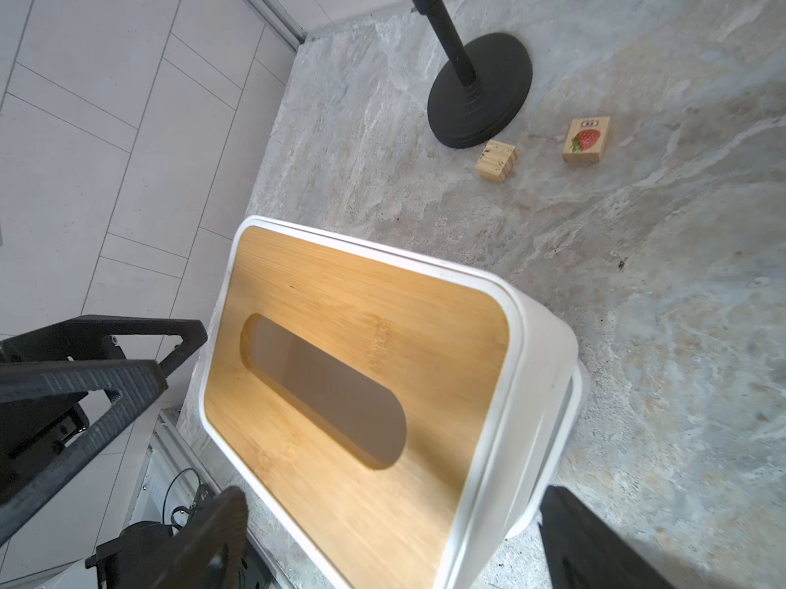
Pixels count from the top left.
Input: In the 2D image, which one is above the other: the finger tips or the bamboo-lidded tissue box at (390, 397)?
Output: the bamboo-lidded tissue box at (390, 397)
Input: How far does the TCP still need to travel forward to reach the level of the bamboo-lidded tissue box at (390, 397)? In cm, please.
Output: 4.2 centimeters
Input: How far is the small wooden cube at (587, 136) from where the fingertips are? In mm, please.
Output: 320 millimeters
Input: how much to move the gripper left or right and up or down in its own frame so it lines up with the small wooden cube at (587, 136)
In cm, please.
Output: right: 16.6 centimeters; up: 8.8 centimeters
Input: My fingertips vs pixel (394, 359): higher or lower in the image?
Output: lower
